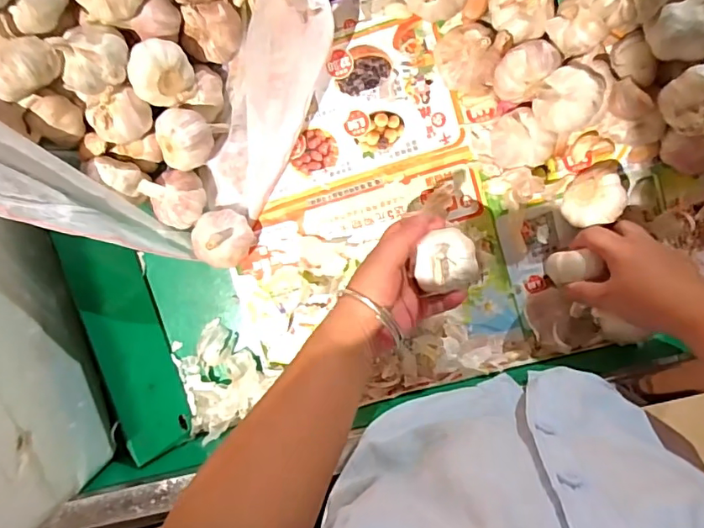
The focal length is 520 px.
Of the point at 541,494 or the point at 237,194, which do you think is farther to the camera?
the point at 237,194

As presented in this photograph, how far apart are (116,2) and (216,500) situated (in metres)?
0.376

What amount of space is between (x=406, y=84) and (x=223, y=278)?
10.24 inches

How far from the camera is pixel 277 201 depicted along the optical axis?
1.690 ft

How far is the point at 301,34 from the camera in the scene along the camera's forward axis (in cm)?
45.4

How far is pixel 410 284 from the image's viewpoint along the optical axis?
0.440 metres

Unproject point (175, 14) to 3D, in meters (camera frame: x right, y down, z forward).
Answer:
(-0.152, -0.214, 0.450)

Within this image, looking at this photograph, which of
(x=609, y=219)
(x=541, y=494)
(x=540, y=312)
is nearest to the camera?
(x=541, y=494)

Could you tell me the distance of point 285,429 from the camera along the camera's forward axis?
0.338m

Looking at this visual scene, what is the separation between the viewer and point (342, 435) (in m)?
0.358

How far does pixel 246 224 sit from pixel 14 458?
0.273m

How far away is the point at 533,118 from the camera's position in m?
0.447

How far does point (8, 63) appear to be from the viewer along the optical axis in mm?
391

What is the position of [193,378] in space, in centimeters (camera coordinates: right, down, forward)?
(-16.5, 11.9, 54.4)

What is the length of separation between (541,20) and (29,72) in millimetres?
407

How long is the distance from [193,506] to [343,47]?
397 millimetres

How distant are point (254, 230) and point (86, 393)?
234mm

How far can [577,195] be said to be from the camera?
18.09 inches

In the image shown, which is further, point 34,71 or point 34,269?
point 34,269

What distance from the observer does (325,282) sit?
0.513 m

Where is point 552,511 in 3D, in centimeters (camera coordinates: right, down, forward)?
(8.9, 10.9, 23.1)

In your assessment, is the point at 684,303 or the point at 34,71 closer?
the point at 684,303

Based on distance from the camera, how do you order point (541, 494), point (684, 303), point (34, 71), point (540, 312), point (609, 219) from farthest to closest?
point (540, 312) > point (609, 219) > point (34, 71) > point (684, 303) > point (541, 494)
